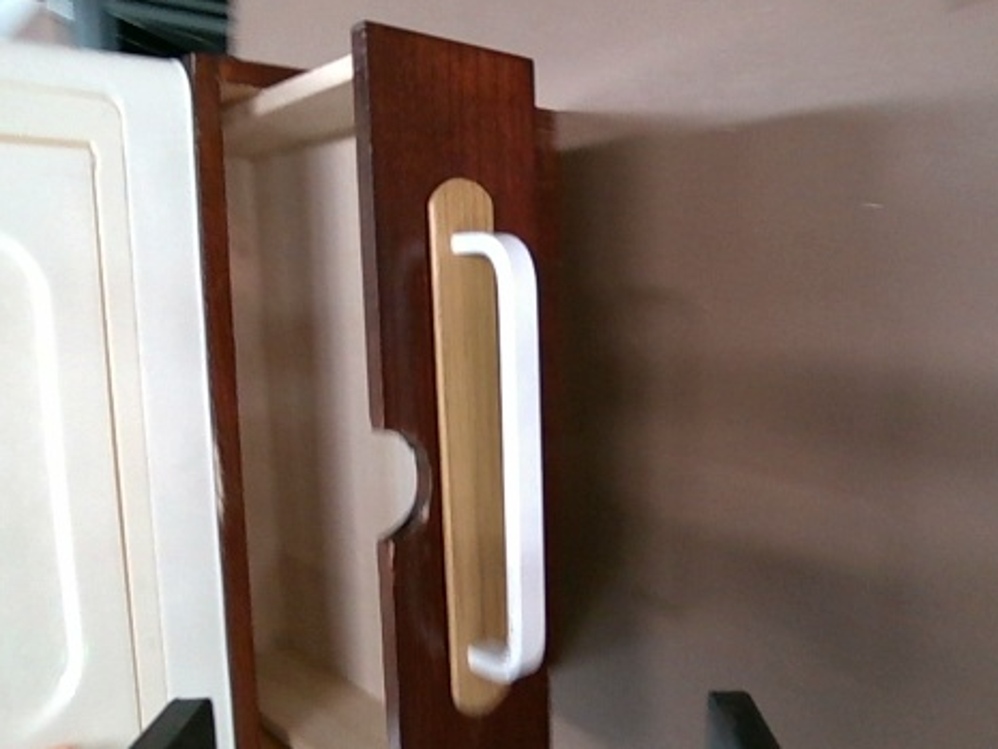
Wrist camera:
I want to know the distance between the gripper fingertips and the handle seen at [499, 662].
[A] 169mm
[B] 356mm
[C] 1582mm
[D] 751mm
[A] 169mm
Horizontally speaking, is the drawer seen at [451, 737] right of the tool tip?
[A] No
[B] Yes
[A] No
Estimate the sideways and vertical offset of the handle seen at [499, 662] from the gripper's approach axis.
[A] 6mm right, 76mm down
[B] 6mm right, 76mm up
[A] 6mm right, 76mm down
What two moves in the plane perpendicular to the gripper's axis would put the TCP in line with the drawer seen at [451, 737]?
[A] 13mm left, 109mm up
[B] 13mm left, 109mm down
[B] 13mm left, 109mm down
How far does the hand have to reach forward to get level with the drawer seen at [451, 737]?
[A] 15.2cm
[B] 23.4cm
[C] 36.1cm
[A] 15.2cm
